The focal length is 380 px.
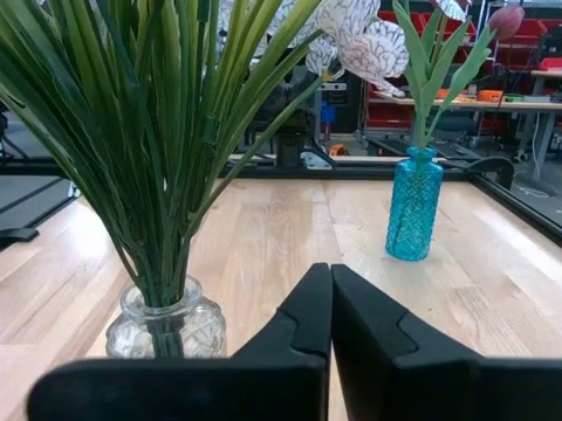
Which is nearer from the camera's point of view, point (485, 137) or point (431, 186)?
point (431, 186)

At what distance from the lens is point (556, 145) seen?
12.800ft

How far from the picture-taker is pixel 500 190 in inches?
25.83

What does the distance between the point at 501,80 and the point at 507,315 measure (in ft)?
12.05

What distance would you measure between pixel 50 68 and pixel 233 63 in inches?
2.09

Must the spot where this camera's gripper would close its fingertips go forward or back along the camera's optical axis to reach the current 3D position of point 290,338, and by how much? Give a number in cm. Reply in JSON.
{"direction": "back", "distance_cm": 4.5}

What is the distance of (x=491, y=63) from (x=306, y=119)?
4.46 m

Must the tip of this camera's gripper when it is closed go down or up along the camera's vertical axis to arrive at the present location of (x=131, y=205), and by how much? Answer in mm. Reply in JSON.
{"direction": "up", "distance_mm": 21}

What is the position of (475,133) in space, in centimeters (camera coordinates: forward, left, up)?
(432.1, -228.5, 89.7)

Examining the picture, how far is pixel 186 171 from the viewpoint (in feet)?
0.44

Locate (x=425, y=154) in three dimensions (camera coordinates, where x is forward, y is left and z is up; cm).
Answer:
(42.2, -16.4, 6.3)

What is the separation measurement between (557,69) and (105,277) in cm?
455.0

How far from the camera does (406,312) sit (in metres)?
0.07

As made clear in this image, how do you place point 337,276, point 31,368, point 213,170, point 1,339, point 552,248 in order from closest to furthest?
point 337,276
point 213,170
point 31,368
point 1,339
point 552,248

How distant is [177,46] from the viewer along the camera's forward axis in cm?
11.5

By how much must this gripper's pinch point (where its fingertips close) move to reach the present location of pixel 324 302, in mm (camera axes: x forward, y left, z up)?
(-30, 6, 0)

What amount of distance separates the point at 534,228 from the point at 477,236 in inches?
4.10

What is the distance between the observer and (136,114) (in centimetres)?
12.4

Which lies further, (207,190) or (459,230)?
(459,230)

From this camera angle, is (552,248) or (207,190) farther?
(552,248)

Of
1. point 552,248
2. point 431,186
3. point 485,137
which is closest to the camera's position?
point 431,186

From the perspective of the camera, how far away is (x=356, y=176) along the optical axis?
75.1cm

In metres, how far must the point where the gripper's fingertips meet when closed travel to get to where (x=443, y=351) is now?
0.05

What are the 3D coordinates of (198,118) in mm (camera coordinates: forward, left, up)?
(126, 27, 30)

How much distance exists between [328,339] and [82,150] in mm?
105

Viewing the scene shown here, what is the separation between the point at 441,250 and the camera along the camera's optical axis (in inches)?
19.05

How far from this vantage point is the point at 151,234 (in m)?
0.15
